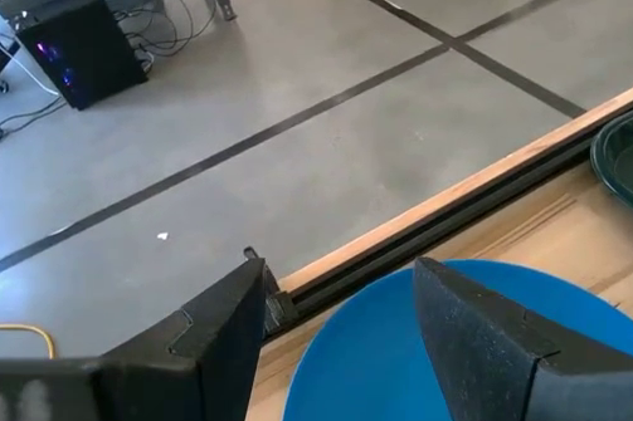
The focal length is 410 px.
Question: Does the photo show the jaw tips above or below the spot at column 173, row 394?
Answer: Above

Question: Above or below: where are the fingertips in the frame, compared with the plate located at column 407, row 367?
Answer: Above

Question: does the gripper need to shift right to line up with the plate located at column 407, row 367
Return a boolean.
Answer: True

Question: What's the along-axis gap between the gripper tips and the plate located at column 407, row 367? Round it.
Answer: 0.13 meters

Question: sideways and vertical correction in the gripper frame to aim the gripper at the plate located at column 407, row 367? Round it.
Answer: 0.06 meters to the right / 0.15 meters down

